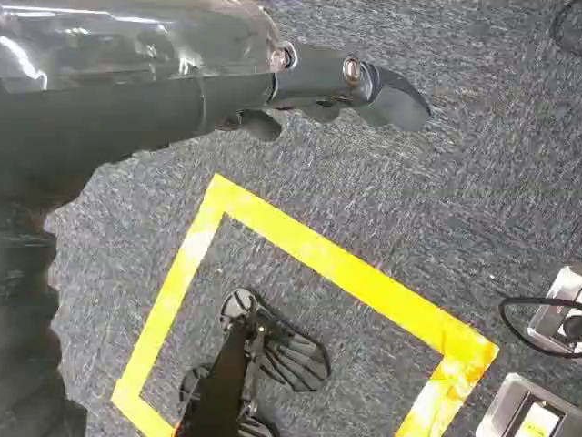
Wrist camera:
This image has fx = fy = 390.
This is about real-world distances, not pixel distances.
Can you measure the spot at (393, 415) to the spot at (559, 177)?
Answer:
45.3 centimetres
What's the distance to the spot at (109, 385) from the camera position?
Answer:
94.2 centimetres
Of the spot at (559, 177) and the spot at (136, 220), which has the smaller depth?
Answer:
the spot at (559, 177)
Estimate the camera's range to the spot at (436, 238).
Answer:
60.0 centimetres
